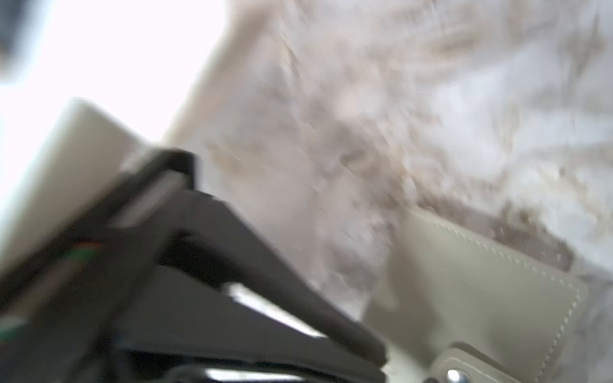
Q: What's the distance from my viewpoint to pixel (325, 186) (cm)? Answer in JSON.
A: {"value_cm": 19}
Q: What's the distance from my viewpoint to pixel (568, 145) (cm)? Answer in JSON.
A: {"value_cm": 13}
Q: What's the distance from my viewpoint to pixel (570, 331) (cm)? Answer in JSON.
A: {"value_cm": 10}
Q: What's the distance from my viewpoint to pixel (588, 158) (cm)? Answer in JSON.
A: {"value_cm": 12}
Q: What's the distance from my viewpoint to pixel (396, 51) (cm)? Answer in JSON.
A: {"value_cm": 18}
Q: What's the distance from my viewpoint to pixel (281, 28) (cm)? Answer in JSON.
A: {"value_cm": 23}
